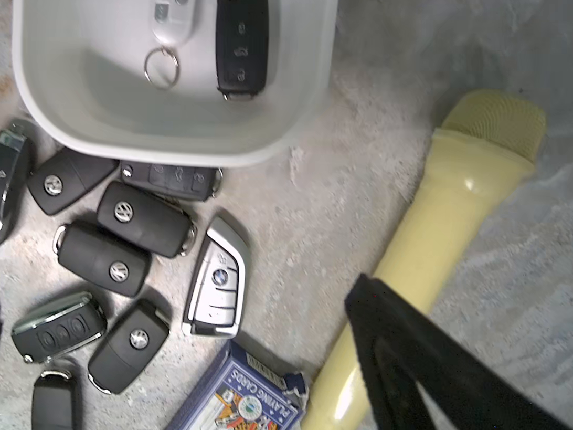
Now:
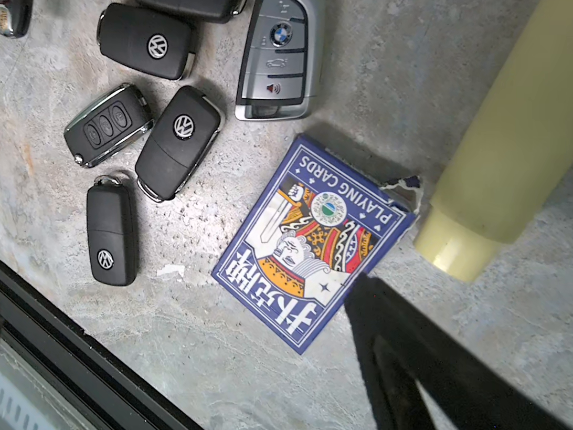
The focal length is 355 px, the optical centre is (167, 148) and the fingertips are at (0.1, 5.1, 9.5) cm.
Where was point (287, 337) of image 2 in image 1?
out of view
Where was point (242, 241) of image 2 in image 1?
out of view
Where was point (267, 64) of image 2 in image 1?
[209, 297]
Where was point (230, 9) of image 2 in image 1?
[180, 250]
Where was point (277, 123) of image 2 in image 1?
[213, 336]
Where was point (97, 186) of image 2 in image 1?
[45, 380]
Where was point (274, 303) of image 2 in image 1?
out of view
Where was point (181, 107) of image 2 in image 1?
[137, 322]
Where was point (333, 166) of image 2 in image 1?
[254, 378]
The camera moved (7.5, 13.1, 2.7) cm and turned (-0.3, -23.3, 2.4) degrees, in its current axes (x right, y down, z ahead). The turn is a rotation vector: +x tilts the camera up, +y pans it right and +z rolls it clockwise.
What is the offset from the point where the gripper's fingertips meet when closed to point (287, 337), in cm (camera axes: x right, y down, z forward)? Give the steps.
Same point in image 1: out of view, so can't triangulate
Depth ≈ 17.9 cm
Right of the camera ≈ 6.1 cm
Down from the camera ≈ 8.9 cm
From the fingertips = (right, down, depth) - fingertips = (6.1, 8.9, 17.9) - (0.1, 5.1, 9.5) = (6.0, 3.8, 8.4) cm
Is that point where the fingertips would close? no
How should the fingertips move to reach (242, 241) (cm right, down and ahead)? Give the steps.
Same point in image 1: out of view, so can't triangulate
Depth ≈ 18.8 cm
Right of the camera ≈ 4.0 cm
Down from the camera ≈ 4.6 cm
From the fingertips = (right, down, depth) - fingertips = (4.0, 4.6, 18.8) - (0.1, 5.1, 9.5) = (3.9, -0.5, 9.3) cm
Is that point where the fingertips would close? no
